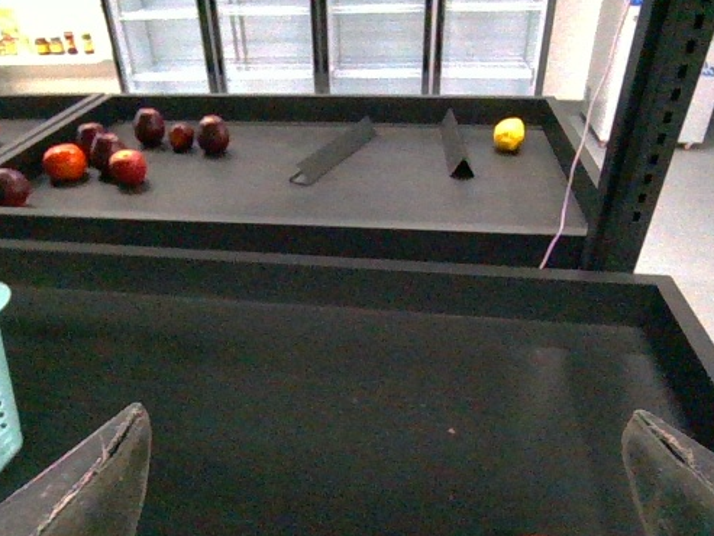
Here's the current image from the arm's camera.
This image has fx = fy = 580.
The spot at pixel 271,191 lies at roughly 1178 mm from the camera.
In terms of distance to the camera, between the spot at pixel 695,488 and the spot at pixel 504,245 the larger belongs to the spot at pixel 504,245.
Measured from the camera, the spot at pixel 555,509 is 541 mm away.
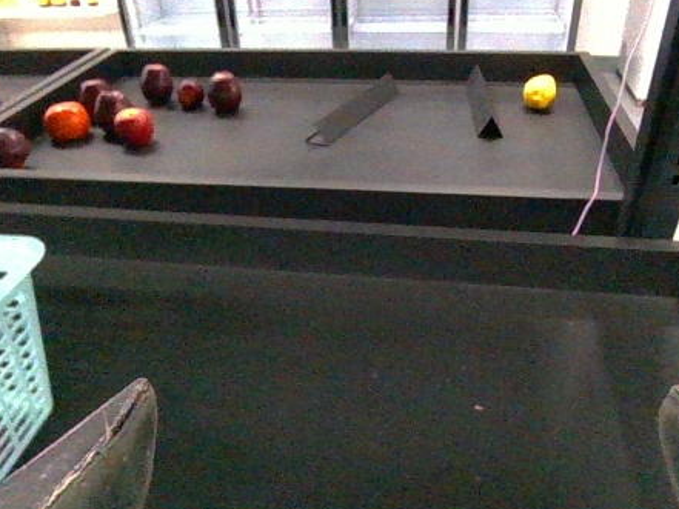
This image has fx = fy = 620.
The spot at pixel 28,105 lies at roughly 1280 mm from the camera.
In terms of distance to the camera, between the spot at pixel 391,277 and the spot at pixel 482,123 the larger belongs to the spot at pixel 482,123.
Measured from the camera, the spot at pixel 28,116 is 1278 mm away.
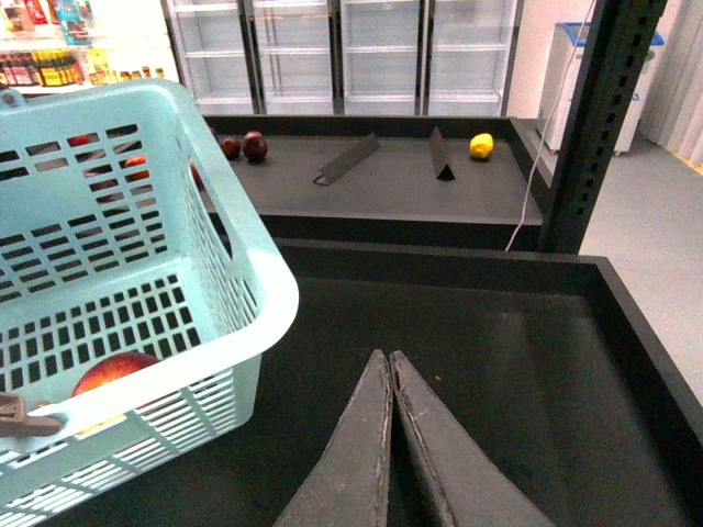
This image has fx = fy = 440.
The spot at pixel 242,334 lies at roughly 212 mm from the camera.
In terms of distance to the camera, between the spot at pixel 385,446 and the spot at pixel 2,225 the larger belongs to the spot at pixel 2,225.
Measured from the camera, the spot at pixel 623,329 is 624 mm away.
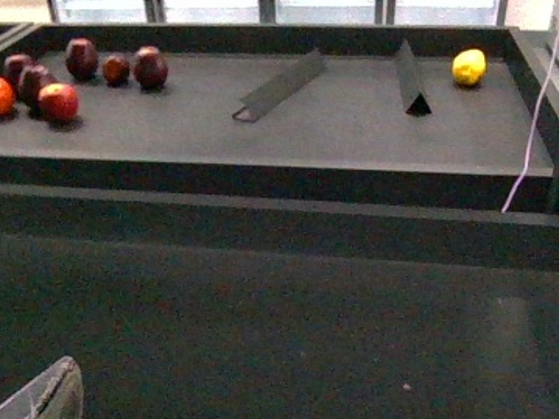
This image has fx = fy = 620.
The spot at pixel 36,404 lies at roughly 82 mm from the camera.
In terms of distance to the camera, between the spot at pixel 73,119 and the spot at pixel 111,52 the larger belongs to the spot at pixel 111,52.
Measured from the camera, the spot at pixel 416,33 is 1494 mm away.
